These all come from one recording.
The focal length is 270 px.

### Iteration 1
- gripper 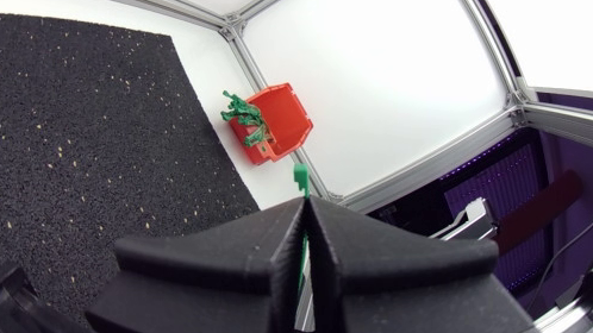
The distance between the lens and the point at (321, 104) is 833 mm.
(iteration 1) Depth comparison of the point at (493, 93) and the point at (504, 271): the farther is the point at (504, 271).

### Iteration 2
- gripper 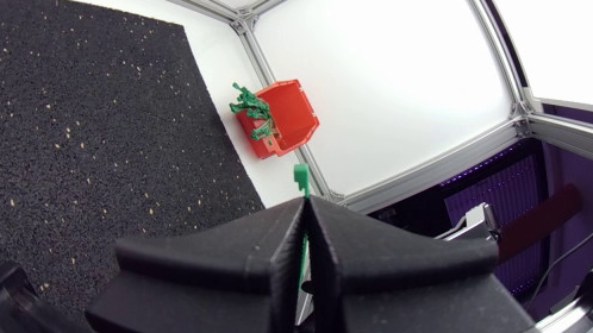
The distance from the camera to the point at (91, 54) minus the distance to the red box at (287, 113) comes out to -494 mm.
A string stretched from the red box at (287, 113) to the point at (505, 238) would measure 2538 mm.
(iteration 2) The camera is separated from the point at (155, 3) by 421 mm.

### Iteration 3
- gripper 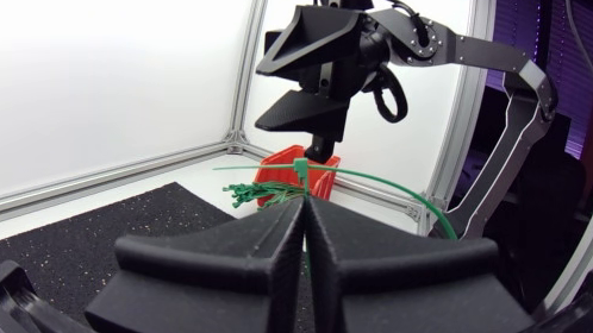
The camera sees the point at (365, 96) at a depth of 768 mm.
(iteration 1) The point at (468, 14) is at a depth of 634 mm.
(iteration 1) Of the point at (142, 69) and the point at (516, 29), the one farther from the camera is the point at (516, 29).

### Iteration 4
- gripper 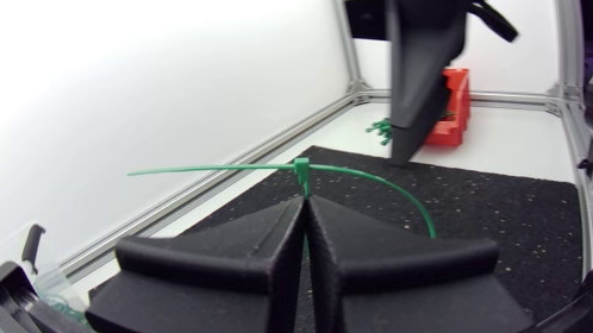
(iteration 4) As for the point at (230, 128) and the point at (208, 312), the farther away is the point at (230, 128).
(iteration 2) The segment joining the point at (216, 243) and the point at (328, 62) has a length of 826 mm.
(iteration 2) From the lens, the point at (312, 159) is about 882 mm away.
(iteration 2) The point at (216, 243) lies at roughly 50 mm from the camera.
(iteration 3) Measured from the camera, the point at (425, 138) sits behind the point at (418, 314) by 688 mm.
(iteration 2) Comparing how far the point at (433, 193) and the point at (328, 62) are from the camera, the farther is the point at (433, 193).
